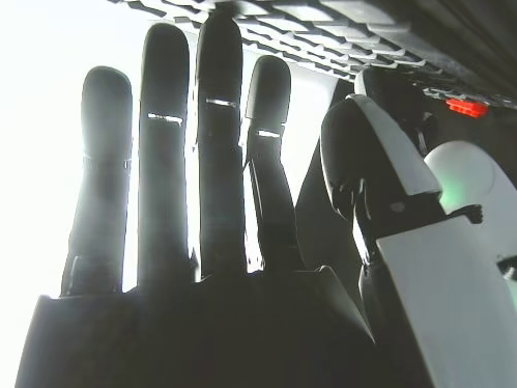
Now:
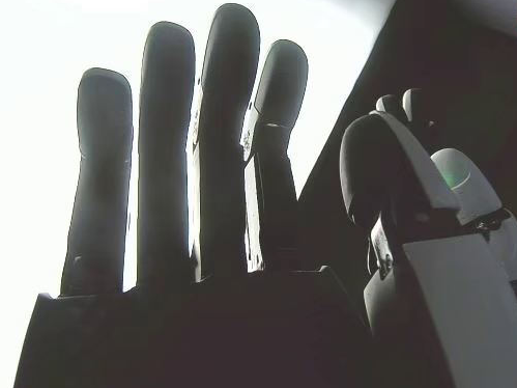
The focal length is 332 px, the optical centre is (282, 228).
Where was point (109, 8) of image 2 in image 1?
[38, 156]
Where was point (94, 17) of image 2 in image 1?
[25, 166]
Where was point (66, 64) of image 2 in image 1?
[5, 211]
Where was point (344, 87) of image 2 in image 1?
[300, 167]
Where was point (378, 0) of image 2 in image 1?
[318, 84]
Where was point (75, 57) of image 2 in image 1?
[12, 204]
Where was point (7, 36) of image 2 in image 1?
out of view
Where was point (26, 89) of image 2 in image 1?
out of view
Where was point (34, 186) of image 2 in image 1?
out of view
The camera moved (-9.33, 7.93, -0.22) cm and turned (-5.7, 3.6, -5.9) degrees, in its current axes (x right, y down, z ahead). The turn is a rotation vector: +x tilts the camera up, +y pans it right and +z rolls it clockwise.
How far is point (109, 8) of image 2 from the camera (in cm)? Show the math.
Match in image 1: (38, 156)
Lens distortion: too large to triangulate
Depth ≈ 30.3 cm
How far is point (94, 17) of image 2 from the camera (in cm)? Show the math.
Match in image 1: (25, 166)
Lens distortion: too large to triangulate
Depth ≈ 30.1 cm
